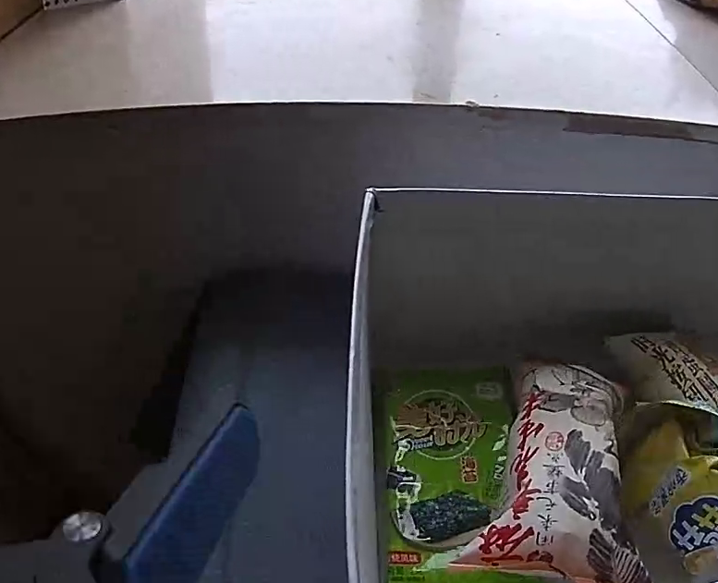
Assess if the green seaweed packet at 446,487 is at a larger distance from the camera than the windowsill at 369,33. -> No.
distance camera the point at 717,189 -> 34.6 cm.
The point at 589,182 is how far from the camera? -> 35.1 cm.
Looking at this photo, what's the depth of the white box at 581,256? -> 29.9 cm.
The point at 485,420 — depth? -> 30.5 cm.
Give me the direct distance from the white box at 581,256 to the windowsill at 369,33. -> 24.4 cm.
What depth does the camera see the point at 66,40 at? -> 44.0 cm.
